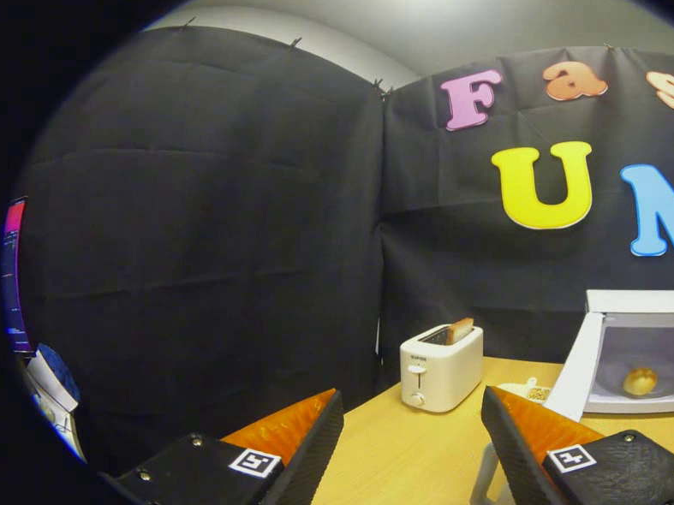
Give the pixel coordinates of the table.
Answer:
(405, 478)

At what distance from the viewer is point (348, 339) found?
2.811 feet

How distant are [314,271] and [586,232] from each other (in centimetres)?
78.1

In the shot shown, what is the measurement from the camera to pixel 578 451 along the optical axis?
38 mm

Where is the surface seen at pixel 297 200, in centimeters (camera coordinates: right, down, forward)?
(-11.9, -17.1, 79.9)

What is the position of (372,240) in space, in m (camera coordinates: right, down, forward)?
(0.122, -0.049, 0.959)

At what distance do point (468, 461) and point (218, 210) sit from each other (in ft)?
2.555

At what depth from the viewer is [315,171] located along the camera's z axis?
2.756 feet

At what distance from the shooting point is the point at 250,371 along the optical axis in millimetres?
657

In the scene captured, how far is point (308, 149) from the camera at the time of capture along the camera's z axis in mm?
827

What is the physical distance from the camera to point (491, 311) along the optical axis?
710mm

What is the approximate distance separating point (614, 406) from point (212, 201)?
96.8 centimetres

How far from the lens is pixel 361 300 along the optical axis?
35.58 inches

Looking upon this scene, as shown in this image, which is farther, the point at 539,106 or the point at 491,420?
the point at 539,106

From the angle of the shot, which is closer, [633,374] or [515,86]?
[633,374]

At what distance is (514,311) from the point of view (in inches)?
25.96

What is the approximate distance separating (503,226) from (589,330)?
547mm

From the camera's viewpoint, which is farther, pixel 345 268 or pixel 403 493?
pixel 345 268
